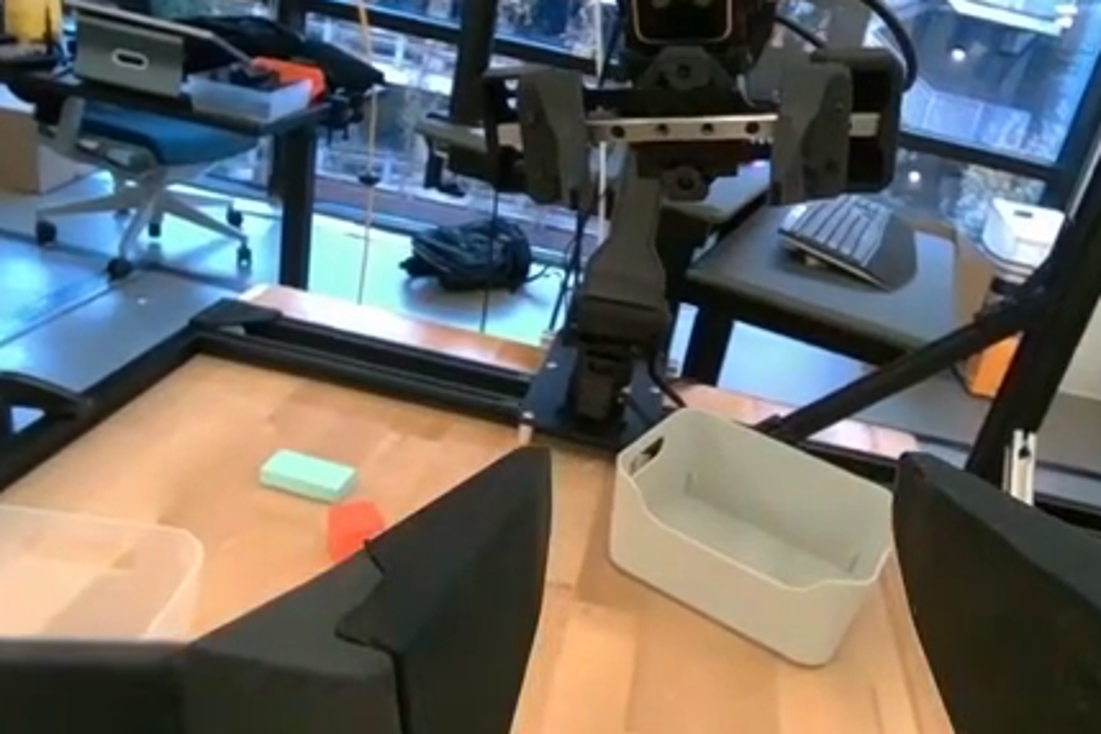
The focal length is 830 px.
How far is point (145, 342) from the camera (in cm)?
243.8
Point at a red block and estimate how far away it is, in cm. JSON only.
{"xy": [352, 517], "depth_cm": 56.5}
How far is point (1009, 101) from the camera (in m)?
3.387
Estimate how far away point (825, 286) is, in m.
1.138
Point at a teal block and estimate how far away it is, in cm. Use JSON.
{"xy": [314, 478], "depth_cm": 62.2}
